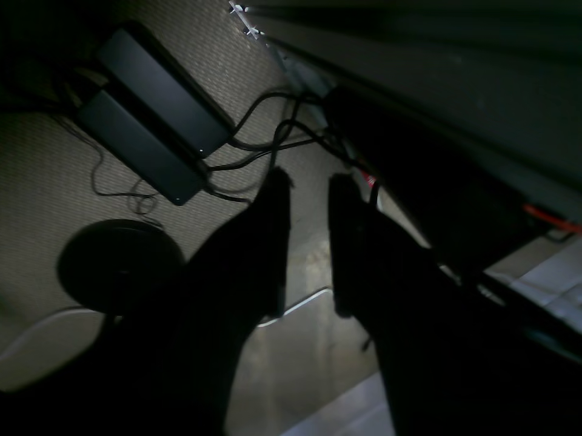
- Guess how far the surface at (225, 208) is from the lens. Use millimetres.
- 596 millimetres or so.
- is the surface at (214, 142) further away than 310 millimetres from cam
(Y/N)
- Y.
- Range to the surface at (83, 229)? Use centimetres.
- About 57 centimetres.
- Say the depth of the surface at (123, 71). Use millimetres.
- Roughly 440 millimetres.
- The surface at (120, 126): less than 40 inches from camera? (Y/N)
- Y.
